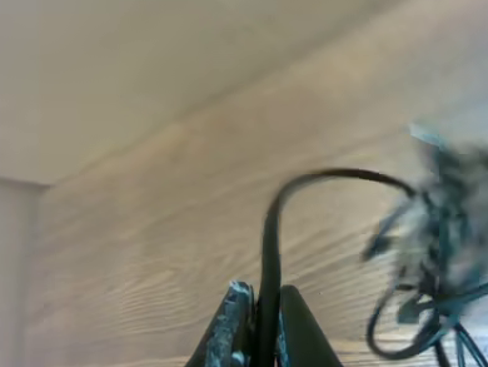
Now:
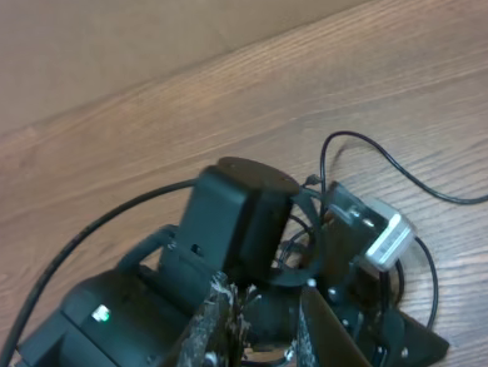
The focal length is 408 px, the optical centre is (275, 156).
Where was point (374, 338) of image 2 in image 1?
moved
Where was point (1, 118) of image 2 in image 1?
[149, 116]
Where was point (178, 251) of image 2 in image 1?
moved
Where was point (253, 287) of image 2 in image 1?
moved
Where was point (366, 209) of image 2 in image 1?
moved
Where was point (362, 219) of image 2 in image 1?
moved
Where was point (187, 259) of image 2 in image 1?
moved
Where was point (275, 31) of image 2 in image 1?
out of view
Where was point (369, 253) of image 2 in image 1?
moved
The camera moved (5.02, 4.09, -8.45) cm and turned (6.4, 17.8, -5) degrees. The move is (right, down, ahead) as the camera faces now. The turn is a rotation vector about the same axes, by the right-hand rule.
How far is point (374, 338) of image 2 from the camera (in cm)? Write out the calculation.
Same point in image 1: it moved, so can't triangulate
Estimated depth: about 27.6 cm
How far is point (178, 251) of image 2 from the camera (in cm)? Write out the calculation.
Same point in image 1: it moved, so can't triangulate
Estimated depth: about 24.3 cm
